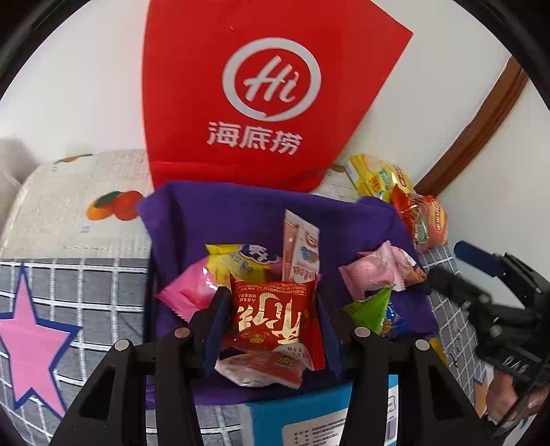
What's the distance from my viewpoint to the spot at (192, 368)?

61 millimeters

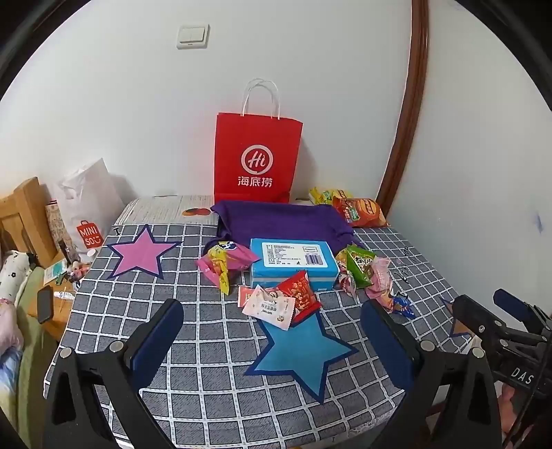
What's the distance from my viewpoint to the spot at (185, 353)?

251 millimeters

